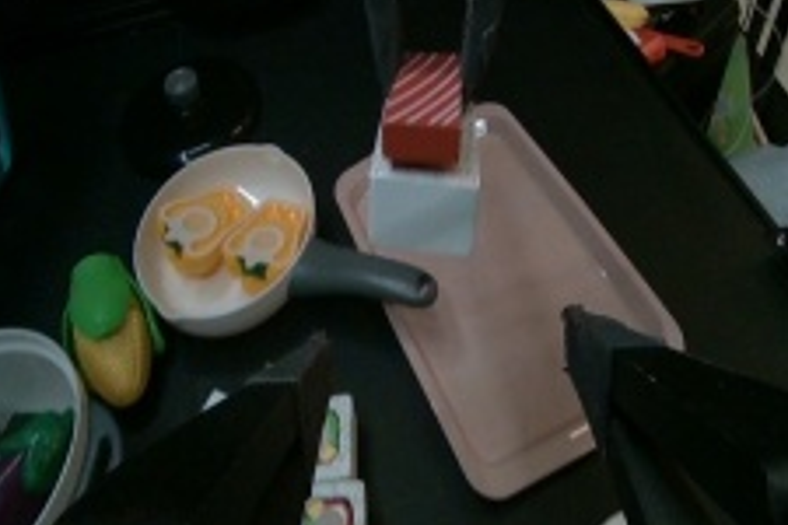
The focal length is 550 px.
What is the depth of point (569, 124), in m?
0.46
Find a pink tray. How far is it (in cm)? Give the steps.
Pixel: (488, 355)
Edge pixels: (416, 369), (602, 227)
Size in pixels = √((602 − 416)² + (369 − 227)²) = 234 px
Physical size ≈ 15.4 cm
Distance from the camera = focal length × physical size / size in pixels = 550 × 15.4 / 234 = 36.2 cm
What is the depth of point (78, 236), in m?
0.41
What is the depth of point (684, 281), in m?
0.38
